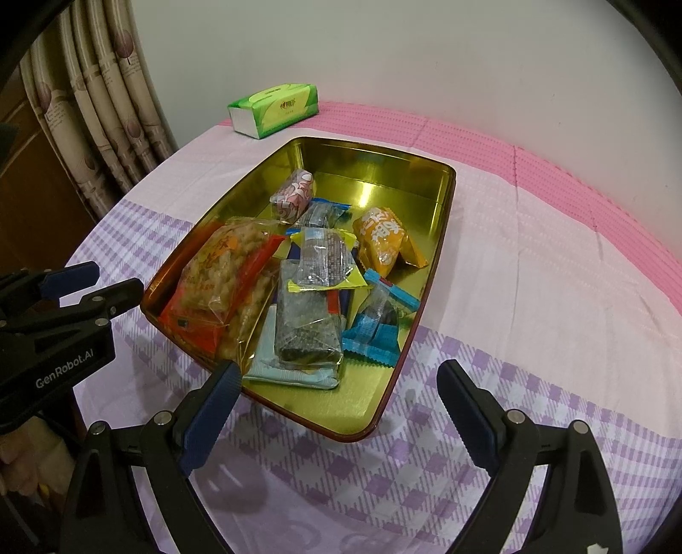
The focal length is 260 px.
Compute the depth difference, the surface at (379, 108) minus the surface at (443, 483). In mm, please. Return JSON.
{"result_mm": 290}

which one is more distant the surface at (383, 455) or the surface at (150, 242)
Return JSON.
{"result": "surface at (150, 242)"}

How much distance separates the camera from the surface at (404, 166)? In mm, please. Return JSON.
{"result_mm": 231}

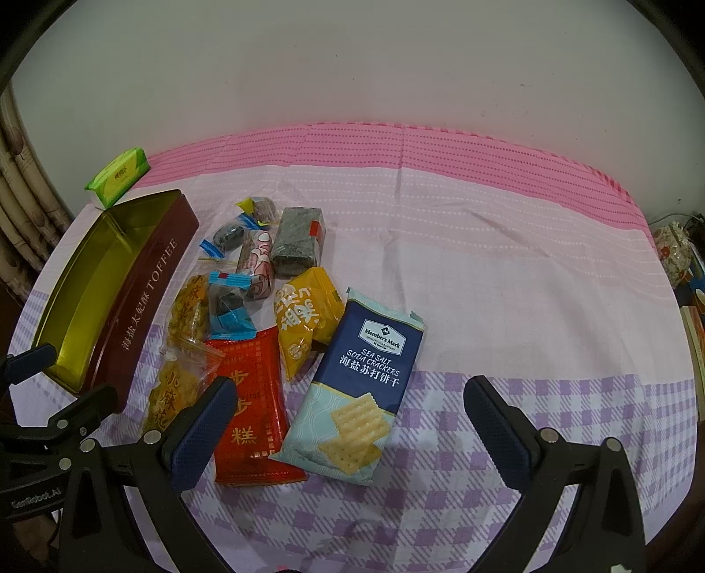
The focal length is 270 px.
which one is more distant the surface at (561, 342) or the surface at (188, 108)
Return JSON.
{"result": "surface at (188, 108)"}

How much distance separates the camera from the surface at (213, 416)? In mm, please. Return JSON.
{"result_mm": 83}

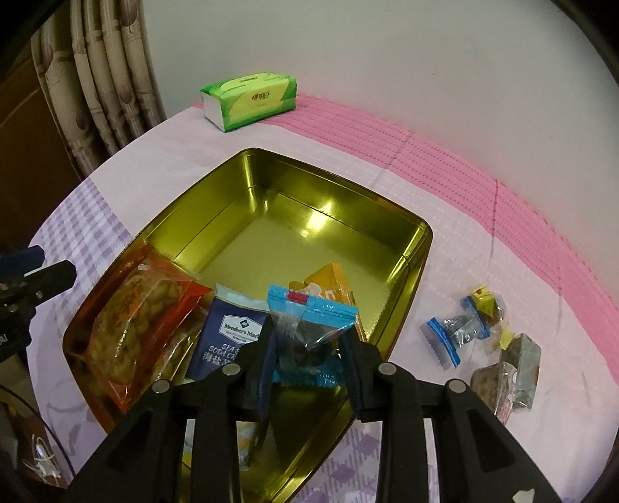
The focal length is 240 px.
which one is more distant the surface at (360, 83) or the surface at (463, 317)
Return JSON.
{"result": "surface at (360, 83)"}

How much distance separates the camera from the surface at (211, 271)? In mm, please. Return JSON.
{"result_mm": 181}

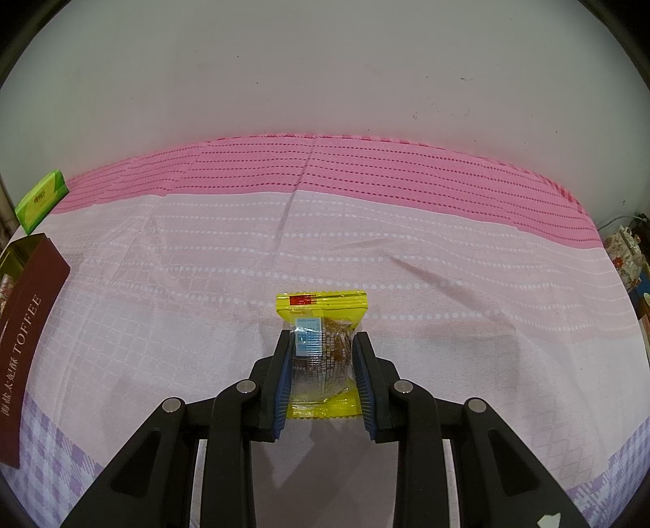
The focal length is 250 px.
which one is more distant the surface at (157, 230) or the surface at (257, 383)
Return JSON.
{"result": "surface at (157, 230)"}

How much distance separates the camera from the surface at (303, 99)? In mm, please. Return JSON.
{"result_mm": 269}

